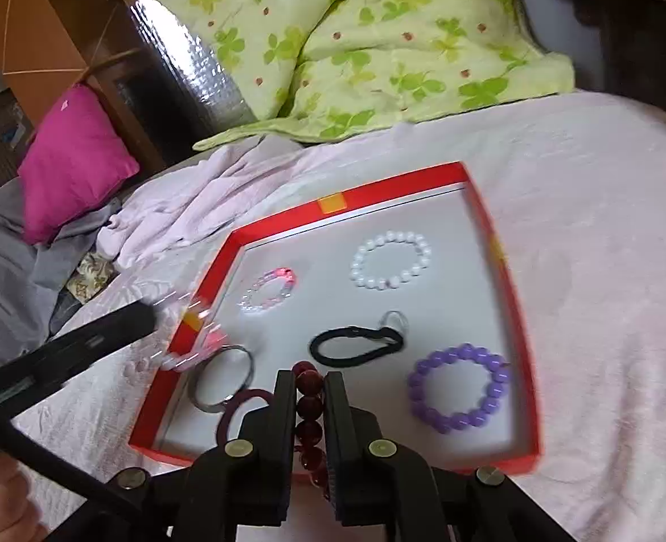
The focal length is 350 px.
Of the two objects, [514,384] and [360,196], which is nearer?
[514,384]

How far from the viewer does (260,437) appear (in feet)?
0.278

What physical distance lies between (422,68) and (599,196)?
0.495 meters

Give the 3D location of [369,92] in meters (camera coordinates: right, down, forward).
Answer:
(0.079, -0.363, 0.644)

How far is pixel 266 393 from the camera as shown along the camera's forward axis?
0.748ft

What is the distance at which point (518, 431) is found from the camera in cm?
14.7

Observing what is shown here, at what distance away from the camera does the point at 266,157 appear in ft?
1.899

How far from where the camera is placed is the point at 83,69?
0.656 meters

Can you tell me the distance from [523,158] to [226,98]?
0.869m

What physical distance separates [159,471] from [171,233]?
0.448m

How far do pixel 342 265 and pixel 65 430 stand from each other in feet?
1.225

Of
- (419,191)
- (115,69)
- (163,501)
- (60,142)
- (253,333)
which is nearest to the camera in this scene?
(163,501)

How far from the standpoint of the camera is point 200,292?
1.077 feet

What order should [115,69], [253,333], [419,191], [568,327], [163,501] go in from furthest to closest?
1. [115,69]
2. [419,191]
3. [253,333]
4. [568,327]
5. [163,501]

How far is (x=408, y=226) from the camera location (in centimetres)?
30.6

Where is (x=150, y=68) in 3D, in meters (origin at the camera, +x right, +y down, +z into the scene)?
(-0.551, -0.646, 0.849)

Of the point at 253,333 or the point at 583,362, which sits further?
the point at 253,333

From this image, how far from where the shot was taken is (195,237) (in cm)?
56.5

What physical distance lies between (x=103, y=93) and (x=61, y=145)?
185mm

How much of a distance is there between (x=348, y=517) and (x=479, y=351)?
5.79 inches

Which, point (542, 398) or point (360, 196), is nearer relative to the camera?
point (542, 398)

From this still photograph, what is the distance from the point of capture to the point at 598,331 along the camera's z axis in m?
0.169

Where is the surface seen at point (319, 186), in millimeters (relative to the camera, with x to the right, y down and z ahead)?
(-19, -120, 484)
